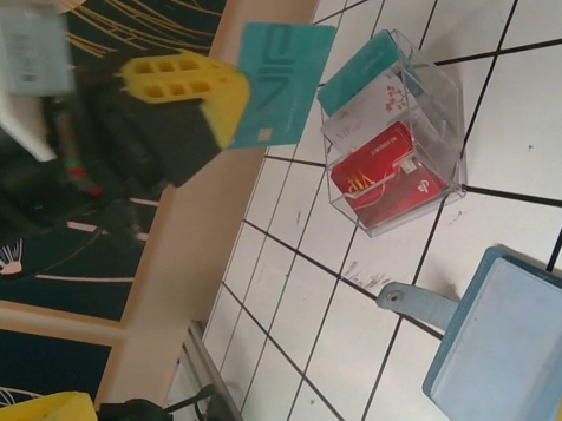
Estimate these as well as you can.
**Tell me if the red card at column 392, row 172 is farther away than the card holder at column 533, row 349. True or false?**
True.

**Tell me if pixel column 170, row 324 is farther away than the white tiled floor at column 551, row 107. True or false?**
True.

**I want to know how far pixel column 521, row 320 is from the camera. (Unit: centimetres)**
23.5 centimetres.

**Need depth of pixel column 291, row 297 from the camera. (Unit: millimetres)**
Around 498 millimetres.

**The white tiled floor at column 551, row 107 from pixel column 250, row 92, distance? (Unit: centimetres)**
Looks like 17.9 centimetres.

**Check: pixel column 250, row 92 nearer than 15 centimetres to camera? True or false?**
False.

